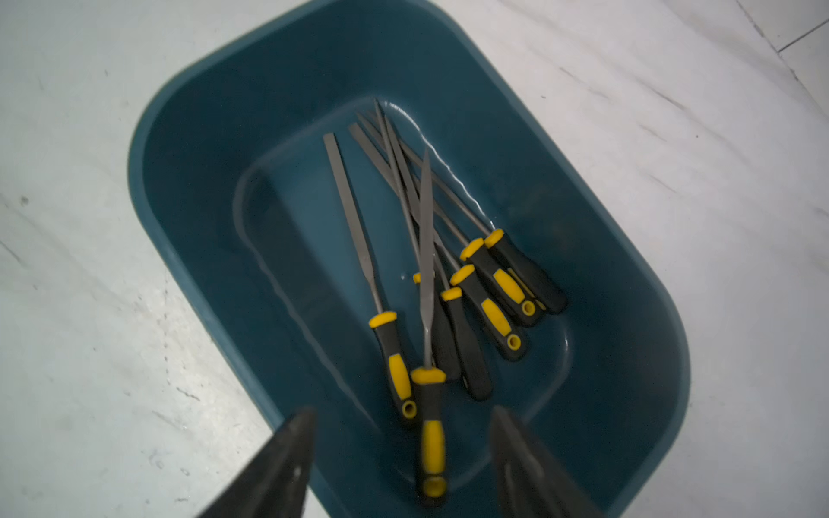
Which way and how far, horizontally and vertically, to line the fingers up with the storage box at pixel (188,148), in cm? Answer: left: 10.7 cm and up: 7.0 cm
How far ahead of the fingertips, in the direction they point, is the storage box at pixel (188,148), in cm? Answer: 8.5 cm
